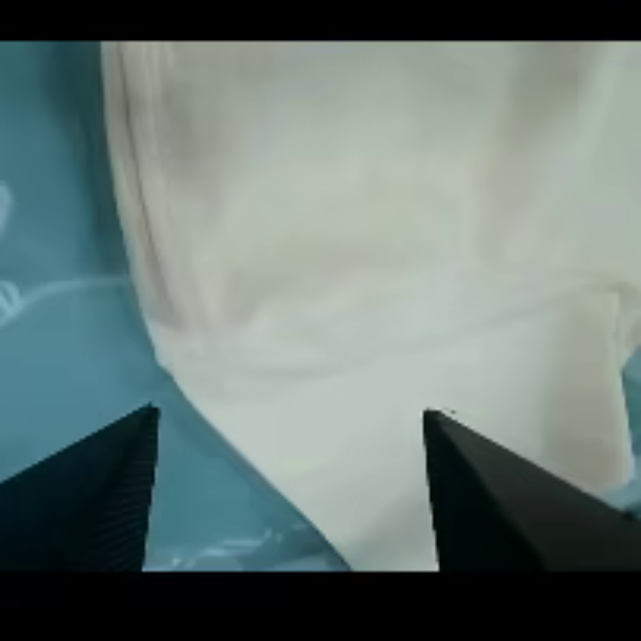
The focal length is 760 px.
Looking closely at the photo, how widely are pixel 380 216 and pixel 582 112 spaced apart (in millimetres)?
81

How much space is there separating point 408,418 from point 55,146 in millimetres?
169

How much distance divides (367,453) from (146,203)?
0.468 ft

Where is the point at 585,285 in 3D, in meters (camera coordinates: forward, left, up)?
(0.306, -0.106, 0.014)

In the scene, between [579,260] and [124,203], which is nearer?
[124,203]

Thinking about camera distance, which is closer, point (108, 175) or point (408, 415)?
point (108, 175)

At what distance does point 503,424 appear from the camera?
0.328m

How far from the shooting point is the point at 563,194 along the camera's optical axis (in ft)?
0.884

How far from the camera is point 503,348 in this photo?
0.300 metres

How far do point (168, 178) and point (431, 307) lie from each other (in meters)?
0.112

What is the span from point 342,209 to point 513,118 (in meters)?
0.063

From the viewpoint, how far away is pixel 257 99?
0.189 metres

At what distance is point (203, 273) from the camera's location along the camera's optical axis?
0.209 metres

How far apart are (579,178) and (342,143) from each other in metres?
0.104

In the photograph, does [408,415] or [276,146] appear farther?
[408,415]

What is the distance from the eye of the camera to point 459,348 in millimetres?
285

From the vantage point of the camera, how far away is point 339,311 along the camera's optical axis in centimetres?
24.0

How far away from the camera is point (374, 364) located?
0.873ft

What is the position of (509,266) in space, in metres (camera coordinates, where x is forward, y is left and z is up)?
(0.275, -0.068, 0.019)

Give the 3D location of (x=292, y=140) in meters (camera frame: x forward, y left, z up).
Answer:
(0.201, 0.008, 0.048)

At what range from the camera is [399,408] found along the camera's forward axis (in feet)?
0.938
